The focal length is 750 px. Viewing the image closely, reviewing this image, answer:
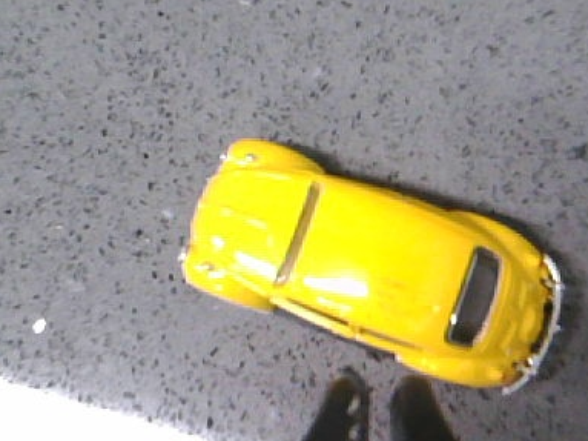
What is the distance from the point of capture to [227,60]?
253 millimetres

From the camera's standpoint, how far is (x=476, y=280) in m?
0.20

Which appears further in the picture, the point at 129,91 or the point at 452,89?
the point at 129,91

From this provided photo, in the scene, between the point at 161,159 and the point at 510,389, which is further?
the point at 161,159

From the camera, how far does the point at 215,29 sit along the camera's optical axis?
0.841 feet

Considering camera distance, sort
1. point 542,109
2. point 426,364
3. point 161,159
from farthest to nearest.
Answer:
1. point 161,159
2. point 542,109
3. point 426,364

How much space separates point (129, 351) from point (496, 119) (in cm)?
13.6

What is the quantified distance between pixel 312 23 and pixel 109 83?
0.232 ft

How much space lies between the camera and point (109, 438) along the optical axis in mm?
238

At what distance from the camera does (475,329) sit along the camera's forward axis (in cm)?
19.6

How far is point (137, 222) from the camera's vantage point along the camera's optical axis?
0.25 m

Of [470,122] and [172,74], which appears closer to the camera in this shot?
[470,122]

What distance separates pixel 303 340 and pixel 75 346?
72 millimetres

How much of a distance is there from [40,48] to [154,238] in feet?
0.26

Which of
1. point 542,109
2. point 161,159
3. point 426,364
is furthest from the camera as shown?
point 161,159

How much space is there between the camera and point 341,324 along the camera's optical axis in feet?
0.67

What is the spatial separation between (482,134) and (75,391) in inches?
5.91

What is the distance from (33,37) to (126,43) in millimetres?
33

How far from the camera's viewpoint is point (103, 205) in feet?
0.83

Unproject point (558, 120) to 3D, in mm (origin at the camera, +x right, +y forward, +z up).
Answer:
(82, 227, 31)

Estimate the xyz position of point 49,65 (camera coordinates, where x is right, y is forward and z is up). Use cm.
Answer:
(-8.2, 26.5, 5.2)

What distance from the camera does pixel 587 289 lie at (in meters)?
0.22

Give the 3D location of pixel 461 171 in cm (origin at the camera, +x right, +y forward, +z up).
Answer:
(5.2, 23.2, 1.5)
